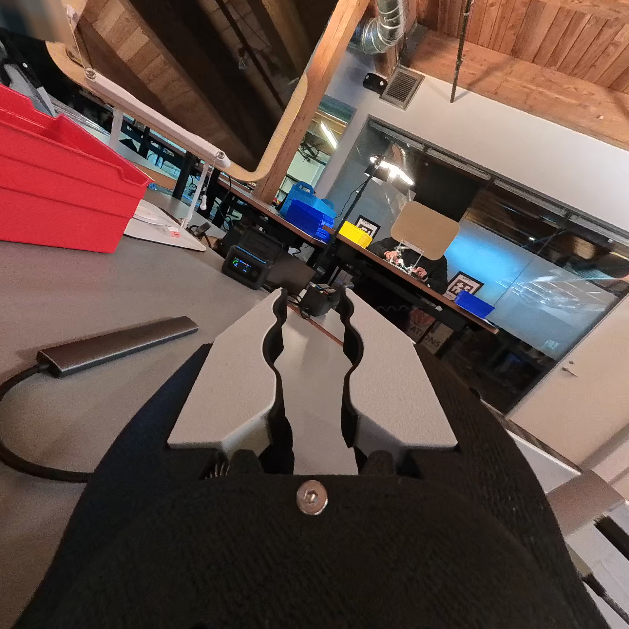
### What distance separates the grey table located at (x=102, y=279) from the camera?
approx. 0.27 m

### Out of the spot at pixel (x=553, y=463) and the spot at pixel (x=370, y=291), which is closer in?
the spot at pixel (x=553, y=463)

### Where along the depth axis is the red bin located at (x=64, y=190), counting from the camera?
approx. 0.24 m

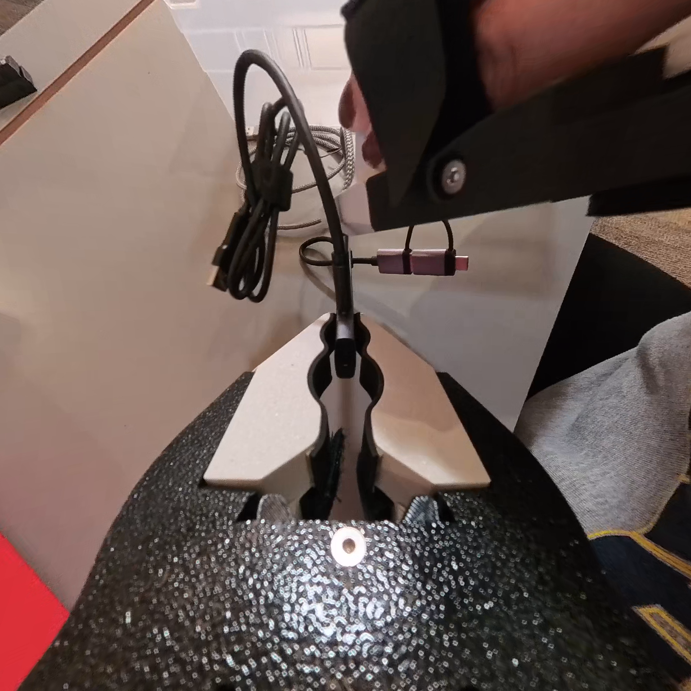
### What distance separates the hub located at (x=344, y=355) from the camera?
approx. 0.12 m

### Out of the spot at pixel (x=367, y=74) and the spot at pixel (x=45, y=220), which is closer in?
the spot at pixel (x=367, y=74)

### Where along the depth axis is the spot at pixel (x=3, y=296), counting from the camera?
approx. 0.26 m

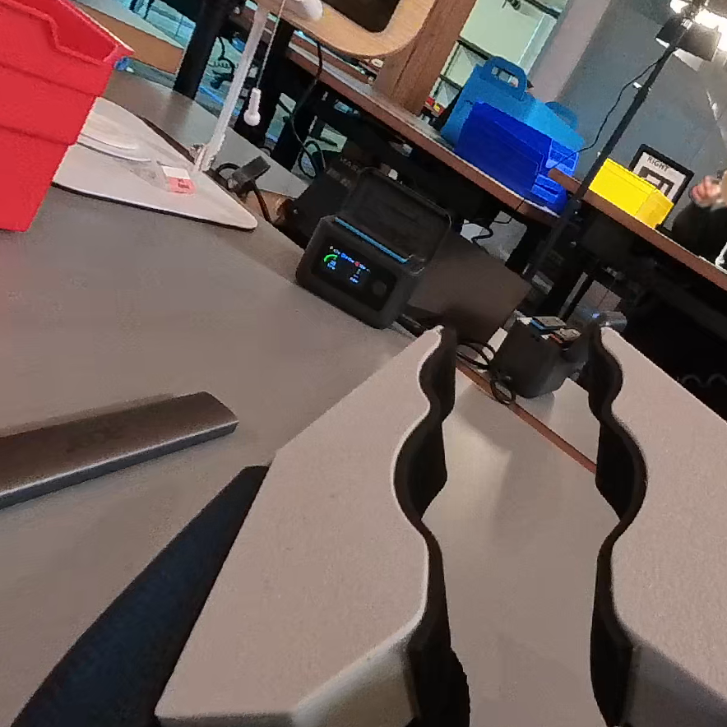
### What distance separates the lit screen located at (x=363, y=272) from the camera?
approx. 0.47 m

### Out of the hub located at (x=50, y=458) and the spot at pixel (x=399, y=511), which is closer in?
the spot at pixel (x=399, y=511)

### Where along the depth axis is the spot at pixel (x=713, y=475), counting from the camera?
approx. 0.08 m

